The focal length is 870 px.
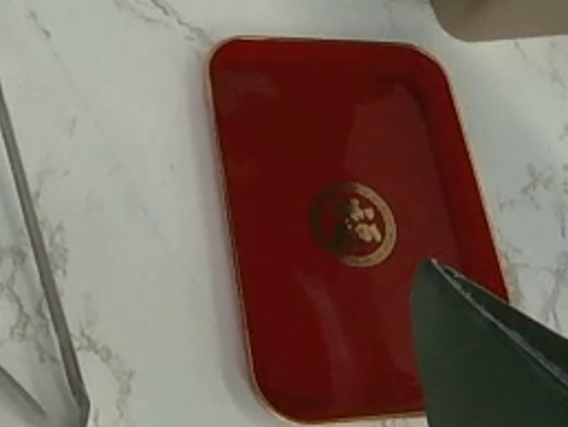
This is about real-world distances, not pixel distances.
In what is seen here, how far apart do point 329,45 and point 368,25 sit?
60mm

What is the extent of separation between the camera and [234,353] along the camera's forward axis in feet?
1.547

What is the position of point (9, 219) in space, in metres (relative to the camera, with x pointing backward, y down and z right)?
(-0.458, 0.003, -0.149)

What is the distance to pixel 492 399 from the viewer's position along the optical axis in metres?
0.112

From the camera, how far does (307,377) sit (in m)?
0.478

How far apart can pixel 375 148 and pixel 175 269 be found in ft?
0.523

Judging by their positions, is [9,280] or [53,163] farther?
[53,163]

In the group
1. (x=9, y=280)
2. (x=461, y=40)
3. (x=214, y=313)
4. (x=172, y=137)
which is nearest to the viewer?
(x=9, y=280)

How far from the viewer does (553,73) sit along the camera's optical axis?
641 millimetres

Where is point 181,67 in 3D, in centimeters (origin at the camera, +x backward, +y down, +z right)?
(-53.6, -9.2, -6.5)

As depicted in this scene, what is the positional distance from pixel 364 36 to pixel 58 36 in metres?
0.209

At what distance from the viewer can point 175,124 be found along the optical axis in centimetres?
51.7

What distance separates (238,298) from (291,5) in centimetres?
21.7

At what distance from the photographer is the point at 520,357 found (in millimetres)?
104

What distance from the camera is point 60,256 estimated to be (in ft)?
1.507

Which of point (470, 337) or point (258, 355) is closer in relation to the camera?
point (470, 337)

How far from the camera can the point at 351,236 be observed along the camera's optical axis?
0.524 metres
